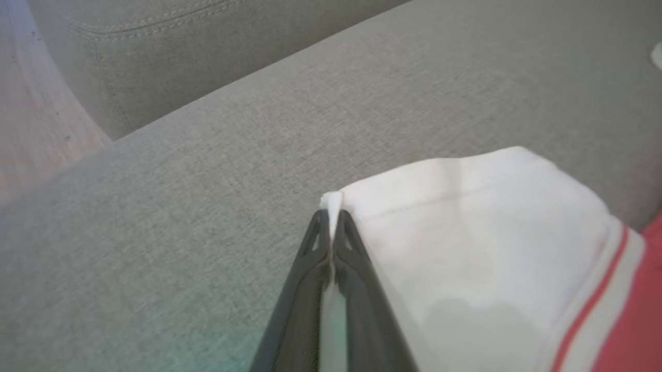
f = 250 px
Which one is deeper in the image, the point at column 365, row 286 or the point at column 125, row 215? The point at column 125, row 215 sits farther back.
Work out how far the point at column 79, row 295 is from the camera's viewpoint. I'd estimate 3.8 inches.
Please identify which of the point at column 376, row 194 and the point at column 532, row 133 is nearest the camera. The closer one is the point at column 376, row 194.
From this vantage point, how far off is the point at column 226, row 314? About 3.8 inches from the camera.
Between the point at column 376, row 194 and the point at column 79, row 295, how far is it? The distance is about 5.1 inches.
Depth of the point at column 525, row 352 from the viewer? That's 3.5 inches.
Estimate, in the real 3D scene, the distance from the point at column 525, row 352 to the point at column 125, row 215. That's roughly 6.8 inches.
If you measured straight from the point at column 532, row 133 to the point at column 365, row 286 with a ruler, what would you get? roughly 5.6 inches
